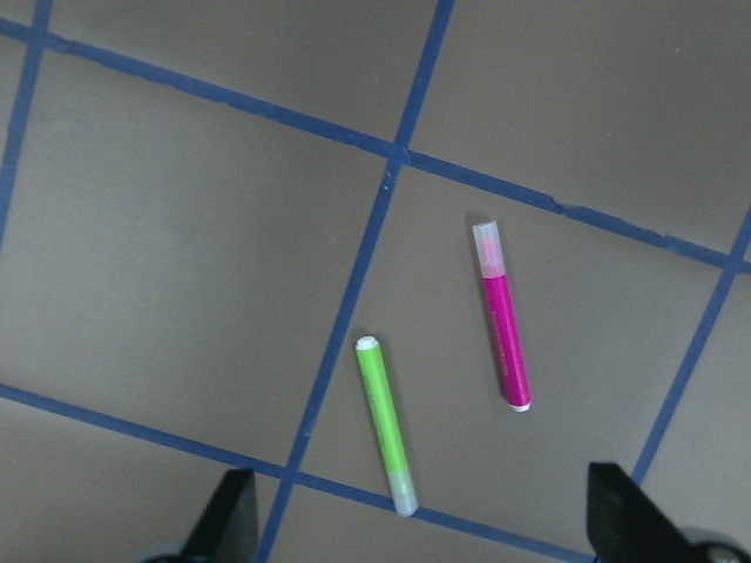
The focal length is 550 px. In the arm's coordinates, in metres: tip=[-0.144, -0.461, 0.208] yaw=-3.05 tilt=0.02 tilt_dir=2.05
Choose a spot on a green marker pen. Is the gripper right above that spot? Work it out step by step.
Green marker pen: pixel (369, 348)
Where the gripper would land: (394, 326)
Error right in the picture ≈ -0.017 m
Error up in the picture ≈ -0.011 m
Picture right, in the arm's axes = (cos(yaw), sin(yaw)) = (cos(-3.05), sin(-3.05)) = (-0.996, -0.091)
Picture up, in the arm's axes = (-sin(yaw), cos(yaw)) = (0.091, -0.996)
Move = error right × picture right + error up × picture up = -0.017 × (-0.996, -0.091) + (-0.011) × (0.091, -0.996) = (0.016, 0.013) m
Target = tip + move = (-0.144, -0.461) + (0.016, 0.013) = (-0.128, -0.448) m
Length of the move = √(0.016² + 0.013²) = 0.021 m
Lined up (within 0.02 m)? 0.021 ≥ 0.02, so no
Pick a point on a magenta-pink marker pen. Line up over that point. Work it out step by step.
Magenta-pink marker pen: pixel (512, 370)
Where the gripper would land: (394, 326)
Error right in the picture ≈ 0.077 m
Error up in the picture ≈ -0.028 m
Picture right, in the arm's axes = (cos(yaw), sin(yaw)) = (cos(-3.05), sin(-3.05)) = (-0.996, -0.091)
Picture up, in the arm's axes = (-sin(yaw), cos(yaw)) = (0.091, -0.996)
Move = error right × picture right + error up × picture up = 0.077 × (-0.996, -0.091) + (-0.028) × (0.091, -0.996) = (-0.079, 0.021) m
Target = tip + move = (-0.144, -0.461) + (-0.079, 0.021) = (-0.223, -0.440) m
Length of the move = √((-0.079)² + 0.021²) = 0.082 m
Lined up already (within 0.02 m)? 0.082 ≥ 0.02, so no
